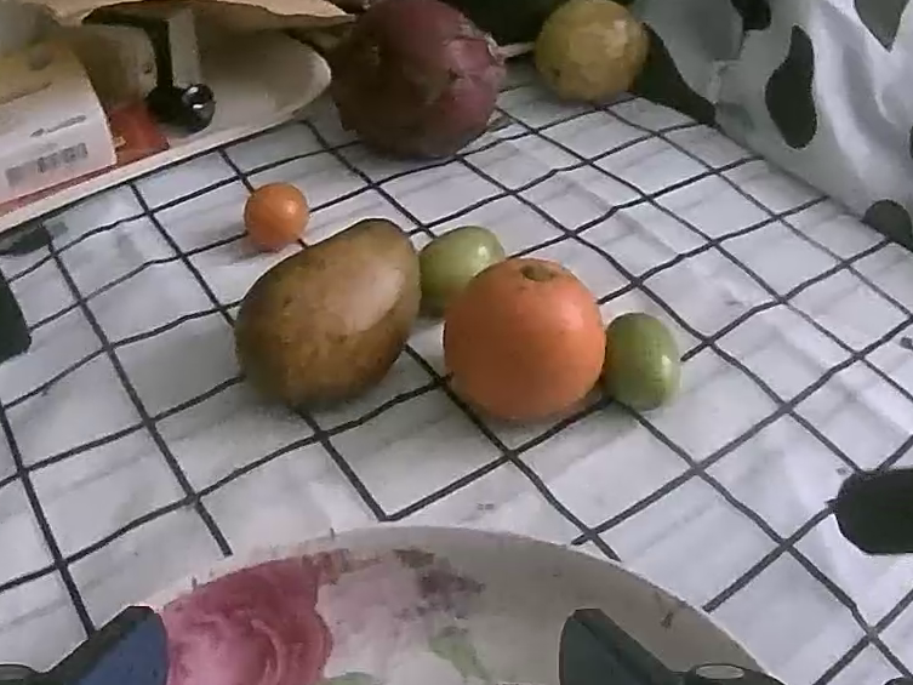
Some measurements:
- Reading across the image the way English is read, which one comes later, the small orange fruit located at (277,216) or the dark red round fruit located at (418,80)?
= the dark red round fruit
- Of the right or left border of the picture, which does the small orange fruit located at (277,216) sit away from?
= right
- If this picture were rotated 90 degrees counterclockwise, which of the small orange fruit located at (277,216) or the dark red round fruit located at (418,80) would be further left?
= the dark red round fruit
